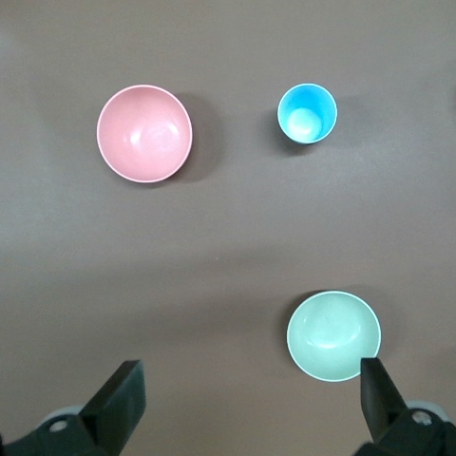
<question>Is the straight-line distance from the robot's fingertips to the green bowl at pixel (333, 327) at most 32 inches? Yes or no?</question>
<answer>yes</answer>
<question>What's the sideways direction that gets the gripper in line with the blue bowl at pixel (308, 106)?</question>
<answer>right</answer>
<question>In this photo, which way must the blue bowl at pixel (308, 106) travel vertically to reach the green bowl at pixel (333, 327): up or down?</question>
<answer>down</answer>
